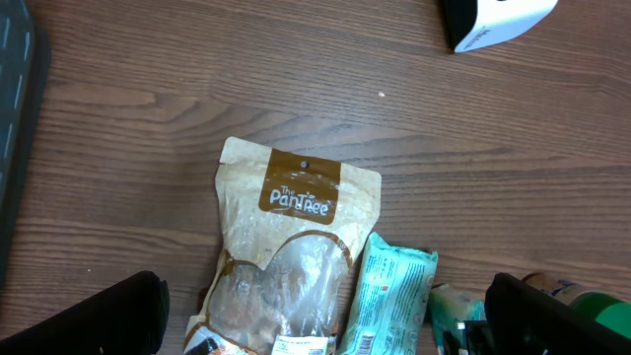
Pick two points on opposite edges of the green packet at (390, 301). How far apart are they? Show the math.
Physical size ≈ 7.2 cm
Edges: (356, 293), (425, 310)
Apparent size = sqrt((425 - 356)^2 + (310 - 293)^2) = 71 px
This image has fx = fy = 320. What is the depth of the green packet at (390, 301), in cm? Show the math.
Distance = focal length * physical size / apparent size = 320 * 7.2 / 71 = 32.5 cm
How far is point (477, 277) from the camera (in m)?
0.350
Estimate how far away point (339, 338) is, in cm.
31.9
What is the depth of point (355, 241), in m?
0.304
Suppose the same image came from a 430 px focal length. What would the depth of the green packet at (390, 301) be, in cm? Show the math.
Distance = focal length * physical size / apparent size = 430 * 7.2 / 71 = 43.6 cm
